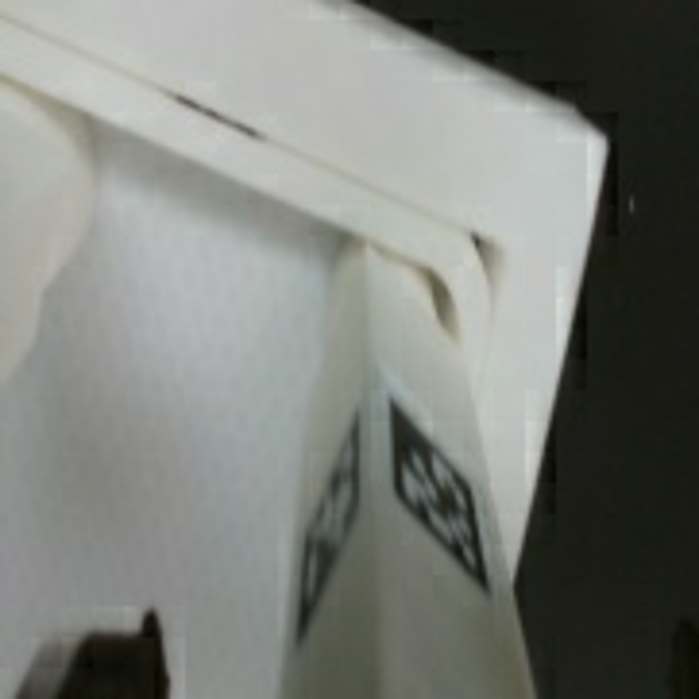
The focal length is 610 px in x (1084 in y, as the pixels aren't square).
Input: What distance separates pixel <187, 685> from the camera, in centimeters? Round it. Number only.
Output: 22
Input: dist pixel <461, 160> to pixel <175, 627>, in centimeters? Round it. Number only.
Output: 13
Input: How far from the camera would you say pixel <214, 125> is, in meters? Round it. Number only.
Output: 0.15
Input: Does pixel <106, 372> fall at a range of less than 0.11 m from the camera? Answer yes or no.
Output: no
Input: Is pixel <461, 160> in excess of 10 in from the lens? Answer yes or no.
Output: no
